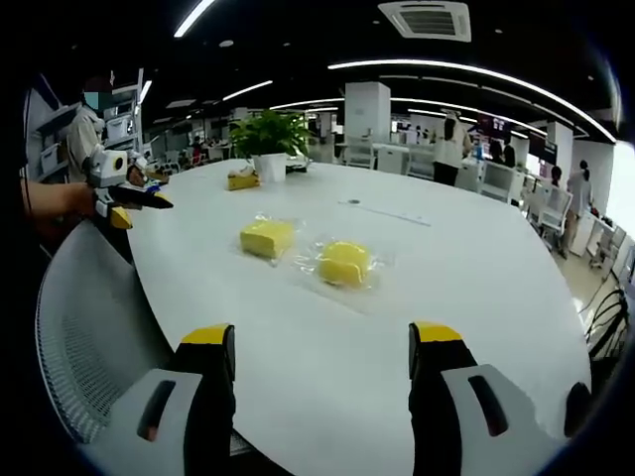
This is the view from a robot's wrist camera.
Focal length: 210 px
Query: What's the depth of the spot at pixel (x=394, y=371) in this frame? Give it in centimeters.
Result: 18.2 cm
Query: The spot at pixel (x=345, y=407) or the spot at pixel (x=366, y=128): which one is farther away from the camera?
Result: The spot at pixel (x=366, y=128)
Query: distance between the spot at pixel (x=272, y=370) and the spot at pixel (x=325, y=121)? Give it in centimeters.
Result: 615.6 cm
Query: Which one is closer up, the spot at pixel (x=325, y=121) or the spot at pixel (x=384, y=262)?
Result: The spot at pixel (x=384, y=262)
Query: How far are the spot at pixel (x=394, y=371) and the spot at pixel (x=480, y=303) from each other? Give it in centimeters.
Result: 19.2 cm
Query: Estimate the distance between the camera and the spot at pixel (x=272, y=370). Give it in centimeters.
Result: 18.9 cm
Query: depth of the spot at pixel (x=480, y=303)
Give it in centimeters.
Result: 24.9 cm
Query: What is the direct line distance between the spot at pixel (x=345, y=407) and the spot at pixel (x=384, y=262)? Give it in centimeters.
Result: 26.2 cm
